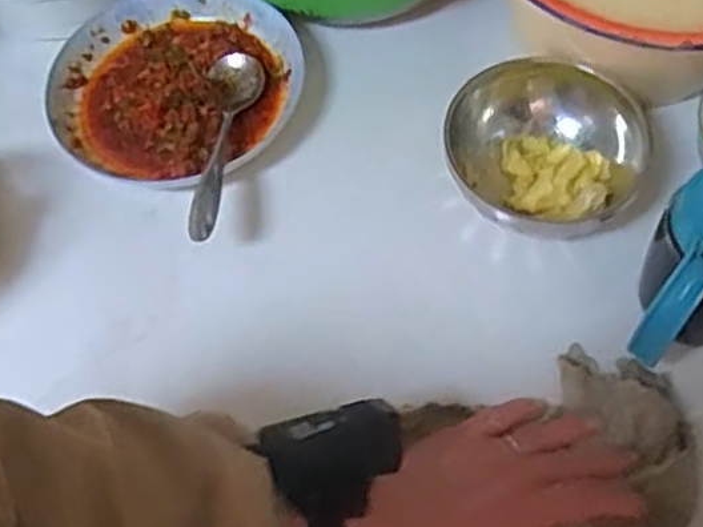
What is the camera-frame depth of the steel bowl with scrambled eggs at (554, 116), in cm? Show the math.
Edges: (443, 147), (652, 147)
Actual size parallel to the image plane ≈ 14.5 cm
Apparent size = 652 - 443 = 209 px
Focal length ≈ 850 px
Depth = focal length * actual size / apparent size = 850 * 14.5 / 209 = 59.0 cm
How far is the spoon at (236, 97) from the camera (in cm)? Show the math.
Edges: (231, 52), (203, 242)
Actual size parallel to the image plane ≈ 14.0 cm
Apparent size = sqrt((231 - 203)^2 + (242 - 52)^2) = 192 px
Depth = focal length * actual size / apparent size = 850 * 14.0 / 192 = 62.0 cm
